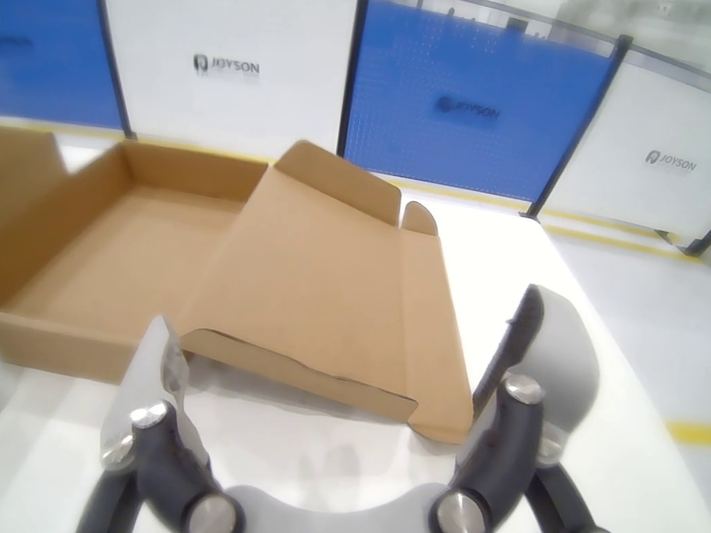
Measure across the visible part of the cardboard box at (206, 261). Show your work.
Actual size ≈ 48.5 cm
Edge pixels: (3, 225), (451, 305)
Size in the image = √((451 − 3)² + (305 − 225)²) = 455 px
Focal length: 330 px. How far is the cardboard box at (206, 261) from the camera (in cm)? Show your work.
Depth = focal length × actual size ÷ size in the image = 330 × 48.5 ÷ 455 = 35.2 cm
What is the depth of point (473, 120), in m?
2.062
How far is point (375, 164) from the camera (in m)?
2.296
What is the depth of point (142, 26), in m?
1.790
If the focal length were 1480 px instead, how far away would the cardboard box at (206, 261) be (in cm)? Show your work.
Depth = focal length × actual size ÷ size in the image = 1480 × 48.5 ÷ 455 = 157.8 cm
